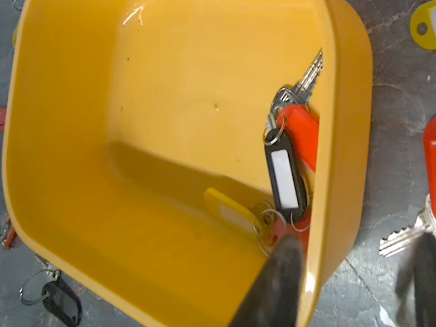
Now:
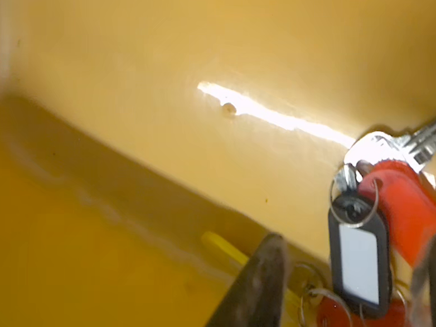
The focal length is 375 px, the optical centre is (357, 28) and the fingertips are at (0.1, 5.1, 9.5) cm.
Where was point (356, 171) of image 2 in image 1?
[275, 116]
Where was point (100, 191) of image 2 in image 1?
[155, 187]
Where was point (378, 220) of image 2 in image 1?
[285, 139]
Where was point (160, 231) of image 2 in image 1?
[184, 204]
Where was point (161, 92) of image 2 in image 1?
[189, 115]
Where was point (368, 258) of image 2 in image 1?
[286, 169]
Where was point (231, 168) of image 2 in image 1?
[220, 146]
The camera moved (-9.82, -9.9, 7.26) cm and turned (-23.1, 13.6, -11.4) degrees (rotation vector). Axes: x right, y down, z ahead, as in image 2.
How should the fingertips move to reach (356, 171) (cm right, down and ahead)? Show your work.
In image 1: (275, 116)
Lens distortion: small
Without the rotation = (275, 116) rotated by (23.1, -13.6, 11.4) degrees = (173, -65)
Parallax in y = -65 - 171 = -236 px
Pixels from centre = -65 - 28 = -93 px
Depth = (focal length × move down - pixels from centre × move ahead) / parallax = (375 × (-9.9) - (-93) × 7.26) / (-236) = (-3712.5 - (-675.18)) / (-236) = -3037.32 / (-236) = 12.9 cm
Right of the camera ≈ 0.0 cm
Down from the camera ≈ 4.6 cm
From the fingertips = (right, down, depth) - fingertips = (0.0, 4.6, 12.9) - (0.1, 5.1, 9.5) = (-0.1, -0.5, 3.4) cm
Between the fingers? no
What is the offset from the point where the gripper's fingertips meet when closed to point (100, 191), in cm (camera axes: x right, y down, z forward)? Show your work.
In image 1: (155, 187)
Lens distortion: small
Without the rotation = (155, 187) rotated by (23.1, -13.6, 11.4) degrees = (24, -15)
Parallax in y = -15 - 191 = -206 px
Pixels from centre = -15 - 28 = -43 px
Depth = (focal length × move down - pixels from centre × move ahead) / parallax = (375 × (-9.9) - (-43) × 7.26) / (-206) = (-3712.5 - (-312.18)) / (-206) = -3400.32 / (-206) = 16.5 cm
Right of the camera ≈ -11.3 cm
Down from the camera ≈ 6.7 cm
From the fingertips = (right, down, depth) - fingertips = (-11.3, 6.7, 16.5) - (0.1, 5.1, 9.5) = (-11.4, 1.6, 7.0) cm
Between the fingers? no
